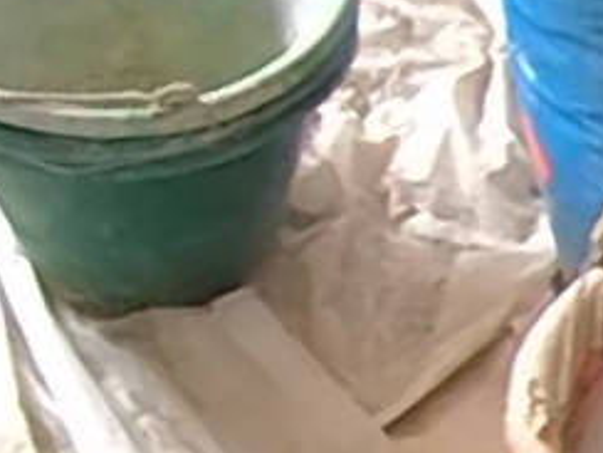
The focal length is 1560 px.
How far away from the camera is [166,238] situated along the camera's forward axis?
89.7 centimetres

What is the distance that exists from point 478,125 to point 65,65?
0.932ft

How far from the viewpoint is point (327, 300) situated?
98.1cm

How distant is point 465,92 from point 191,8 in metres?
0.213

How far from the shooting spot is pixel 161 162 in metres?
0.834

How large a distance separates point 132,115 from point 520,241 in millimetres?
313

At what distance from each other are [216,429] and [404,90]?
33.6 cm

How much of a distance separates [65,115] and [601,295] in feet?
0.955

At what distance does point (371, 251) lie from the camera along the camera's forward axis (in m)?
1.010

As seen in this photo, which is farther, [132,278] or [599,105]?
[132,278]

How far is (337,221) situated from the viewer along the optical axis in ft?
3.336

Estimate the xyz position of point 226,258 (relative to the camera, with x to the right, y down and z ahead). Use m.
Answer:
(-0.045, 0.019, 0.943)

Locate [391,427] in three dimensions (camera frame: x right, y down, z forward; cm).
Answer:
(5.2, 11.5, 90.6)

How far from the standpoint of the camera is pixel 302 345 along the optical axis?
3.136 feet

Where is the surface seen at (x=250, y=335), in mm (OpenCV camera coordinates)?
(-31, 66, 961)

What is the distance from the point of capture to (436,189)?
3.448ft

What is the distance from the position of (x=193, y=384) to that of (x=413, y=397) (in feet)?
0.428

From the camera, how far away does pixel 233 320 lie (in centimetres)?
96.8

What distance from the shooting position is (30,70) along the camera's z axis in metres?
1.003
